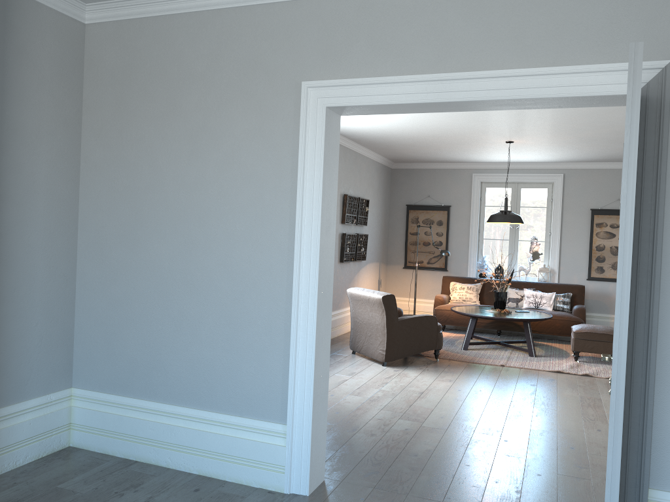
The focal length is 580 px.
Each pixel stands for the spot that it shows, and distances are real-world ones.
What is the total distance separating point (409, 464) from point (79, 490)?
1.88 metres

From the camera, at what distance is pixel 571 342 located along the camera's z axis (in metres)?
7.12

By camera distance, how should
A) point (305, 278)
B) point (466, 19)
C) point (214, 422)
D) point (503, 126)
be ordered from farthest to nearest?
point (503, 126) → point (214, 422) → point (305, 278) → point (466, 19)

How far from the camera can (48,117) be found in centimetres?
341

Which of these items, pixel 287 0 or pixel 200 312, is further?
pixel 200 312

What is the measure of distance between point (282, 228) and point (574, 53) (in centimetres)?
166

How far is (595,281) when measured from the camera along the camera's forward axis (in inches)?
362

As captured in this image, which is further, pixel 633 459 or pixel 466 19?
pixel 466 19

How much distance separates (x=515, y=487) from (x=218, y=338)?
6.21 ft

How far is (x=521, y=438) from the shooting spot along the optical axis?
417 cm

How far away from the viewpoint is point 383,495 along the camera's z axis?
3.14 m

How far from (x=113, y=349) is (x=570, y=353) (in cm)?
590

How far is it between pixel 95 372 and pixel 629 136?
10.5 ft

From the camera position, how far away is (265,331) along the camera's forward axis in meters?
3.19

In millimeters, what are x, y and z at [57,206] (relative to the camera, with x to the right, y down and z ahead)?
(-1679, -244, 3507)

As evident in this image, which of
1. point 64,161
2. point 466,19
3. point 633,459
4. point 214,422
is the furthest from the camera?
point 64,161

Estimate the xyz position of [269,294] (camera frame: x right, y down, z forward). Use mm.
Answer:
(-357, 259, 3185)

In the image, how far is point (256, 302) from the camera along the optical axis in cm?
321

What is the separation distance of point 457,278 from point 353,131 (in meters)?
3.33

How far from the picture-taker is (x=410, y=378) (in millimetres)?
5825

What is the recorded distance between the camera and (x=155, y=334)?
3457 millimetres

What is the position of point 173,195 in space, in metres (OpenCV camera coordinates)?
(-0.95, -0.30, 3.41)
